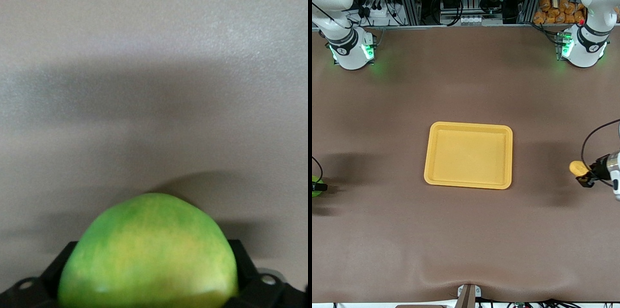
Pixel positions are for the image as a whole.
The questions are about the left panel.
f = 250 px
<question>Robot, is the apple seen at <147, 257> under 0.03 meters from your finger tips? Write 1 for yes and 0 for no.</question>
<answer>0</answer>
